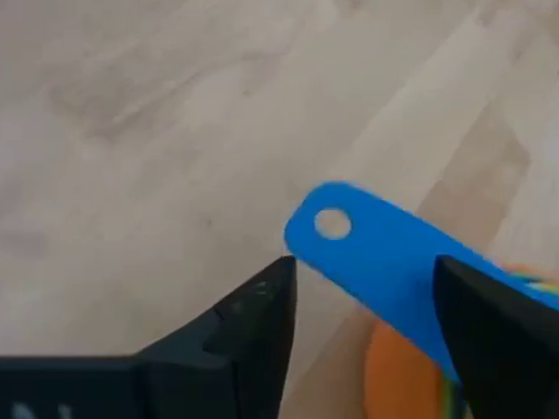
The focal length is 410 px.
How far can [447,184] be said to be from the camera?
8.18 inches

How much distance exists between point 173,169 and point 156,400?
0.122 m

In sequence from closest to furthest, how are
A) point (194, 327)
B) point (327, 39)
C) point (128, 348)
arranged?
point (194, 327), point (128, 348), point (327, 39)

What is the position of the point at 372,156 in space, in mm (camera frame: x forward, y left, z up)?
(193, -45, 25)

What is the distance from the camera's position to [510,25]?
0.271m

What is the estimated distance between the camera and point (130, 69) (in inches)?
6.24

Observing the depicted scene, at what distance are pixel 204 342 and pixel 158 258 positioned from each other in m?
0.087

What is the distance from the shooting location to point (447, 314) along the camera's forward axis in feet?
0.299

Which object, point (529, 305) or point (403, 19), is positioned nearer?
point (529, 305)

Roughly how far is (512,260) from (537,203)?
4.9cm

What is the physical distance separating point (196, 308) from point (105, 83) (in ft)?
0.287

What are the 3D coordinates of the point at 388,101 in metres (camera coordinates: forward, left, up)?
(0.206, -0.057, 0.056)

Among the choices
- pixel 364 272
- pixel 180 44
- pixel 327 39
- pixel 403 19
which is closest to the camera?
pixel 364 272

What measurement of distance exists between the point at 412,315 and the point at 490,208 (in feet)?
0.449

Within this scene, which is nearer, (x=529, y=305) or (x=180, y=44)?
(x=529, y=305)

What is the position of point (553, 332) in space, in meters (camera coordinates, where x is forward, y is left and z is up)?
(0.060, -0.044, -0.020)

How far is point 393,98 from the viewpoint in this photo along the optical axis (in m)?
0.208

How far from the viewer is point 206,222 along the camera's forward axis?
155 millimetres

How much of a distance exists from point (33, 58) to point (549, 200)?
27.5cm

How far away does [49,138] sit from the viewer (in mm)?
142

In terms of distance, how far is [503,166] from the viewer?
0.752 ft

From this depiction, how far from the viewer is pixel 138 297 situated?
140 millimetres

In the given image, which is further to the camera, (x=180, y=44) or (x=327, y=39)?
(x=327, y=39)
